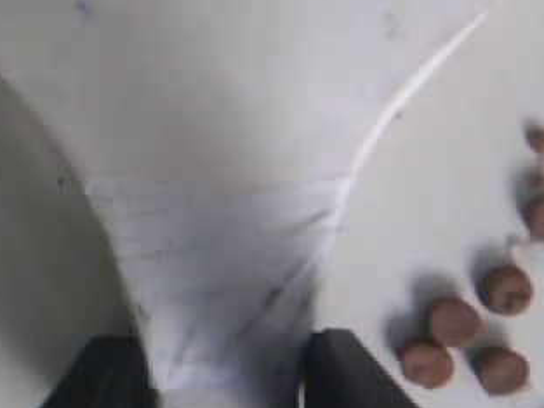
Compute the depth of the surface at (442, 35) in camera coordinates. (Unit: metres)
Looks like 0.096 m.

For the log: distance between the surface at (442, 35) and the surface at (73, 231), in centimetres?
They're about 5.7 cm apart.

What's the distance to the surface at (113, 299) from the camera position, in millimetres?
The depth is 123 mm.

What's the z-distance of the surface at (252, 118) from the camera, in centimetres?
9.8 cm or so.

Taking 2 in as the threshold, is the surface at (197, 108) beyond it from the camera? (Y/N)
Y

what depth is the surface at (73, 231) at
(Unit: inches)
It's roughly 4.7 in from the lens.

